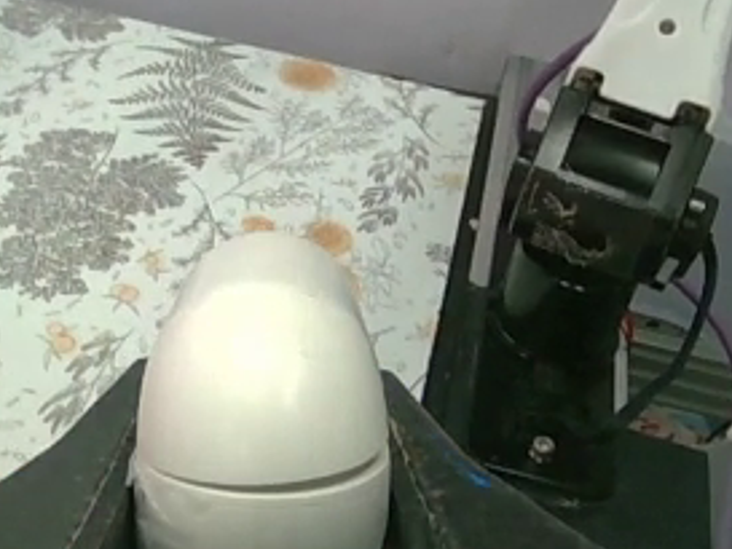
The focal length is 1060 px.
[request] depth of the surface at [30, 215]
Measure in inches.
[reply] 22.5 inches
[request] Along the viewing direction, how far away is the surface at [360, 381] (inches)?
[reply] 4.0 inches
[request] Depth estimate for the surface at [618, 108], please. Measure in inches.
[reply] 17.9 inches
